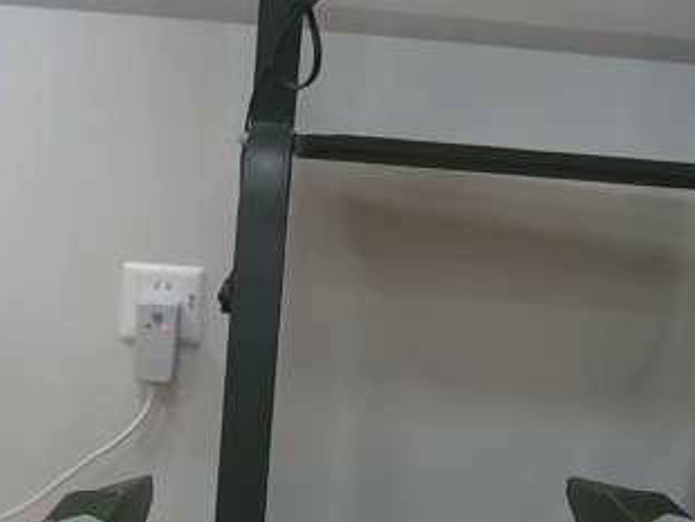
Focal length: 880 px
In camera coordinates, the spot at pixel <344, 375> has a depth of 98 centimeters.
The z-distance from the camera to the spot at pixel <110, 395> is 96 centimeters.
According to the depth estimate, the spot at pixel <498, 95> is 95 centimeters from the camera.
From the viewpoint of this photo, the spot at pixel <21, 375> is 94 centimeters away.
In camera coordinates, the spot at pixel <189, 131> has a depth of 92 centimeters.
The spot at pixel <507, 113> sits 96 centimeters from the camera.
